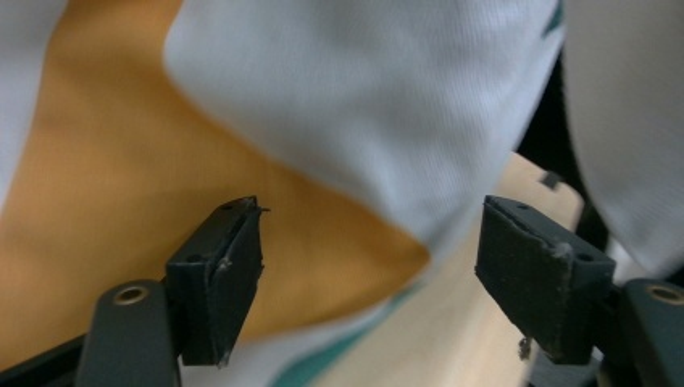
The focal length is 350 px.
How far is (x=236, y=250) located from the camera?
0.080 m

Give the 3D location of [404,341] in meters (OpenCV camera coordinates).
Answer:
(0.041, 0.097, 0.231)

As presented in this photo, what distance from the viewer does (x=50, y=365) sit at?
6.0cm

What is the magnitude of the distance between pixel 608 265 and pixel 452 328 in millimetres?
203

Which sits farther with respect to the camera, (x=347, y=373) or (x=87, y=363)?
(x=347, y=373)

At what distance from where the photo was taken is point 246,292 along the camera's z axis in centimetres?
8.8

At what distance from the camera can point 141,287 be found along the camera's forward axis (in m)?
0.067

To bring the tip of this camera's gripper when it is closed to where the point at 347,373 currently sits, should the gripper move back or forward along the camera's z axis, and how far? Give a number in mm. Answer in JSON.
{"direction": "forward", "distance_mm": 91}

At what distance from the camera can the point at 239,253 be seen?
0.083 metres

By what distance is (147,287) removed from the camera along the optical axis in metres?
0.067

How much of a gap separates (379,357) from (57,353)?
0.616ft

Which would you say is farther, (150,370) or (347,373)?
(347,373)

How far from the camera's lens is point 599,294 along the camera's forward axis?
67 mm

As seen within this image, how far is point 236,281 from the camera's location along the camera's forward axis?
0.081 m

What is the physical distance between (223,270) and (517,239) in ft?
0.218

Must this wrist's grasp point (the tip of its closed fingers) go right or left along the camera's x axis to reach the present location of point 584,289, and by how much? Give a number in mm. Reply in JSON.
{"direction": "right", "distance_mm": 37}

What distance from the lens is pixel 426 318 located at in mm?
248

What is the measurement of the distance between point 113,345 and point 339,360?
17.5 cm

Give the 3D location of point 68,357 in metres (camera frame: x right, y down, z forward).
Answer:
(-0.049, 0.029, 0.062)

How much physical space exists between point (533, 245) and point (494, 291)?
0.020m

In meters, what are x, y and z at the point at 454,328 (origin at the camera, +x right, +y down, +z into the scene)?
(0.080, 0.096, 0.250)

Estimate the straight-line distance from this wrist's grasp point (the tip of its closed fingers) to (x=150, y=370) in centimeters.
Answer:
7.6

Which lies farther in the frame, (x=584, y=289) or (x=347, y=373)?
(x=347, y=373)

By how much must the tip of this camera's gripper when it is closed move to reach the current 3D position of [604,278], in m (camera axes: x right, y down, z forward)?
(0.041, 0.009, -0.047)
